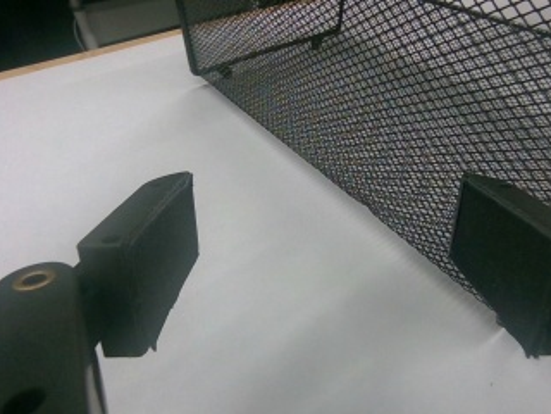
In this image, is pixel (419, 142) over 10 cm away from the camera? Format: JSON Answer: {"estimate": true}
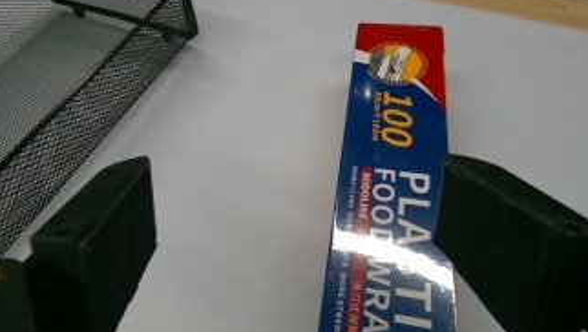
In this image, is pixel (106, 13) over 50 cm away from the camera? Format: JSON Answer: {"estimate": false}
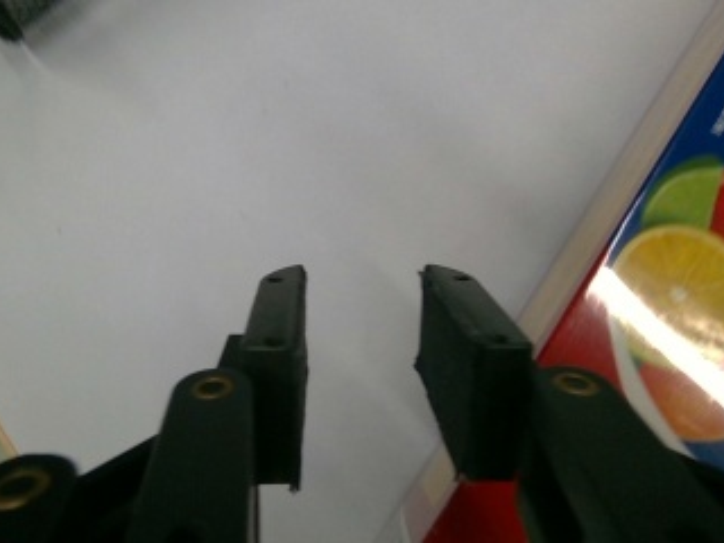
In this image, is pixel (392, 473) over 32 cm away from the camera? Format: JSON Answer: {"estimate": false}
